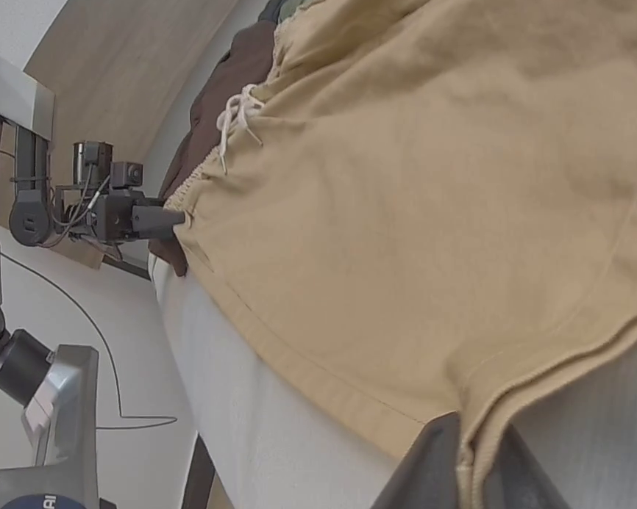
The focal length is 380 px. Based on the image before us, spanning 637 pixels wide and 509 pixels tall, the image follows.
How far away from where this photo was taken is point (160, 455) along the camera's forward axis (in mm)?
1188

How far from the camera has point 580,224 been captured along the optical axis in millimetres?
91

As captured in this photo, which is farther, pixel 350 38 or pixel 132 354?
pixel 132 354

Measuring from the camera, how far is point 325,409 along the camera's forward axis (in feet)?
0.545

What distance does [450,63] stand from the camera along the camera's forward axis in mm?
159

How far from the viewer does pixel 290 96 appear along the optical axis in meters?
0.304

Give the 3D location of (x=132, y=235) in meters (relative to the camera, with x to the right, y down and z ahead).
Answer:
(-0.225, -0.019, 0.468)

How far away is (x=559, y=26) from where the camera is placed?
107 millimetres

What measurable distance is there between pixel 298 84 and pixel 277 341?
0.649 feet

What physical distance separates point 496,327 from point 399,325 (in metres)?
0.045

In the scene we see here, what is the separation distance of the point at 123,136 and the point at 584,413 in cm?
108.3

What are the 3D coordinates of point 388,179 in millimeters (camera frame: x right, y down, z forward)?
(31, -34, 172)

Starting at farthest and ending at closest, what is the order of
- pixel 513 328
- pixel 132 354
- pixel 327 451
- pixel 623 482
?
pixel 132 354 → pixel 327 451 → pixel 513 328 → pixel 623 482

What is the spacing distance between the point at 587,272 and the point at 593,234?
0.44 inches

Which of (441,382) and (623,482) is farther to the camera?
(441,382)

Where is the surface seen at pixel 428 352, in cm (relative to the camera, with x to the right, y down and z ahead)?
(3.6, 3.4, 12.7)

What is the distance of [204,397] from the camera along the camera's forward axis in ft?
1.126

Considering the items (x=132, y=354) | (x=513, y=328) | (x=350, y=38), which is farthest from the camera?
(x=132, y=354)

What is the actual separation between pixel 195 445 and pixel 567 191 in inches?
54.36

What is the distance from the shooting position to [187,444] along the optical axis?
4.013 feet

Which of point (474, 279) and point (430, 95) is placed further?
point (430, 95)

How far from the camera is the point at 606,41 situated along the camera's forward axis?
92mm

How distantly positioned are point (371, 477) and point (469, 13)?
201 millimetres
